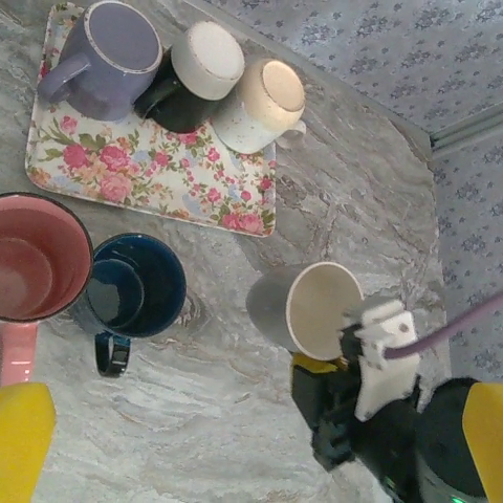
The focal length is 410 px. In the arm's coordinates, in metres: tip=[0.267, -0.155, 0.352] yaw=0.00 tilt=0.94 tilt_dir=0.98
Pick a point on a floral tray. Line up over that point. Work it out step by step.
Floral tray: pixel (152, 172)
Going straight down, the gripper lands at: (23, 382)
Error right in the image ≈ 0.097 m
Error up in the image ≈ 0.227 m
Image right, in the arm's axes = (cos(yaw), sin(yaw)) = (cos(0.00), sin(0.00)) = (1.000, 0.000)
Image up, in the arm's axes = (-sin(yaw), cos(yaw)) = (0.000, 1.000)
Move = error right × image right + error up × image up = 0.097 × (1.000, 0.000) + 0.227 × (0.000, 1.000) = (0.097, 0.227) m
Goal = tip + move = (0.267, -0.155) + (0.097, 0.227) = (0.364, 0.072) m
Distance to move = √(0.097² + 0.227²) = 0.247 m
Lined up to begin with (within 0.02 m)? 0.247 ≥ 0.02, so no
